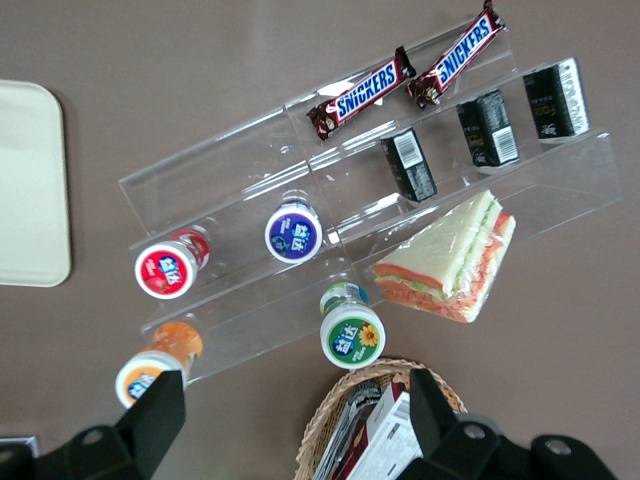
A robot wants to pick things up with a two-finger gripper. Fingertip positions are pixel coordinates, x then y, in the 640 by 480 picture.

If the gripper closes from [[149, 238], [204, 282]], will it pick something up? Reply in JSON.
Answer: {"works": true}

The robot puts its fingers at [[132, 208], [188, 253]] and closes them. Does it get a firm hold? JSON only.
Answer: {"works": false, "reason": "finger_hits_object"}

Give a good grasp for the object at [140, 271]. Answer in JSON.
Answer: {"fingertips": [[148, 235], [199, 291]]}

